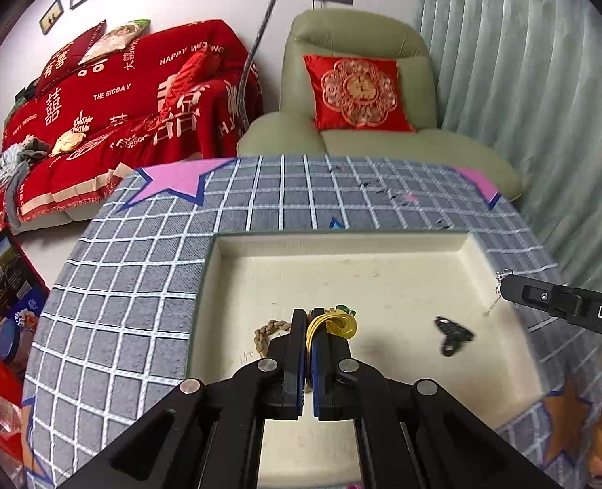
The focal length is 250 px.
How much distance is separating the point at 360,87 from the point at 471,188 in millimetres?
667

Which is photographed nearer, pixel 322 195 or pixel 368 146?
pixel 322 195

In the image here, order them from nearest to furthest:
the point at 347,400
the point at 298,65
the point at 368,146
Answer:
the point at 347,400
the point at 368,146
the point at 298,65

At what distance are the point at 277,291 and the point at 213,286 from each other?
0.059m

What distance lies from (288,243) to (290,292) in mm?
49

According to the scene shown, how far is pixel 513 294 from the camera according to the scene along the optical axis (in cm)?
12.4

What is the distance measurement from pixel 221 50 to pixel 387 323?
57.50 inches

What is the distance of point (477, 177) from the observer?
0.438m

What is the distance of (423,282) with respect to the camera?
0.775 feet

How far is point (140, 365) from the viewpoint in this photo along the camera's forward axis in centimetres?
16.5

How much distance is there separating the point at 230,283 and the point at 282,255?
0.198ft

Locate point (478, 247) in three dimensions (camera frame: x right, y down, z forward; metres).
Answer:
(0.204, 0.001, 0.235)

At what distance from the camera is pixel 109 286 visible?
219mm

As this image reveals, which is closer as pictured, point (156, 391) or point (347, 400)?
point (347, 400)

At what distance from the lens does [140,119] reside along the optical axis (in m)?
0.964

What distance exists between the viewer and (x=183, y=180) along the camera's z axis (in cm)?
37.4

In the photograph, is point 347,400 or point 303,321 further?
point 303,321

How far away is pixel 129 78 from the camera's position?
0.954 meters

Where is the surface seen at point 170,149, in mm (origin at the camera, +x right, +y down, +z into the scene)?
(-445, -324, 723)

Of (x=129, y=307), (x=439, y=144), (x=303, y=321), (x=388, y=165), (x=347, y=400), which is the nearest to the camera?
(x=347, y=400)

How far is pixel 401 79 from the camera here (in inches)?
35.15

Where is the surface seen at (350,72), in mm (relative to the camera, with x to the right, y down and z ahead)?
(190, -692, 815)

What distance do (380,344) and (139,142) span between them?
0.995 metres
